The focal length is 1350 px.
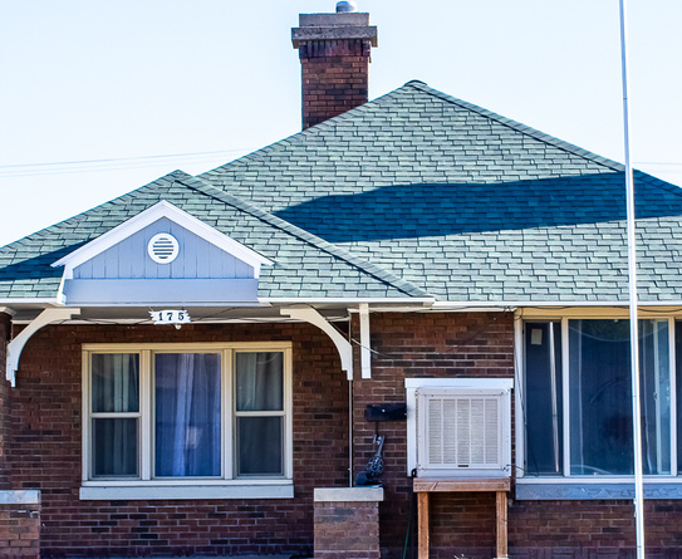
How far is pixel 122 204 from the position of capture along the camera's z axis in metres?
14.2

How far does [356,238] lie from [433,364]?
1768 millimetres

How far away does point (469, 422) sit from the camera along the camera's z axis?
1334cm

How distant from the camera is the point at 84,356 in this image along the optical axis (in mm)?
14685

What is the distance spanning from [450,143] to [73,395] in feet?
17.9

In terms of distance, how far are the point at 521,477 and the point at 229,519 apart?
3.18 m

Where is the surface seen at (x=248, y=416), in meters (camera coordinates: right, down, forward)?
(-1.01, 1.49, 14.70)

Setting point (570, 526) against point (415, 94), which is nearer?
point (570, 526)

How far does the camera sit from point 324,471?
1445 cm

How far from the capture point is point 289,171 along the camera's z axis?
16.1 m

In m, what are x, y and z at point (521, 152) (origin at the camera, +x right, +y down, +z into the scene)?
(2.19, -1.54, 16.29)

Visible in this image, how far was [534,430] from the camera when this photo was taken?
14.0 metres

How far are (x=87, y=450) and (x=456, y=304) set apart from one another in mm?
4369

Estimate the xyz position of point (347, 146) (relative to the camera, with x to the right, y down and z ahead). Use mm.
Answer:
(80, -1627, 16562)

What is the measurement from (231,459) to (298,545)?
1179 mm

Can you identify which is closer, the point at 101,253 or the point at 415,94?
the point at 101,253

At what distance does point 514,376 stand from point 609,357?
114 centimetres

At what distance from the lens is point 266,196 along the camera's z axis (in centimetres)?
1554

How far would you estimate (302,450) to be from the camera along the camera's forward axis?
14.5 meters

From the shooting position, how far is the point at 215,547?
14393 millimetres

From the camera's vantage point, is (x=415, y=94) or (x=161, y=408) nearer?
(x=161, y=408)
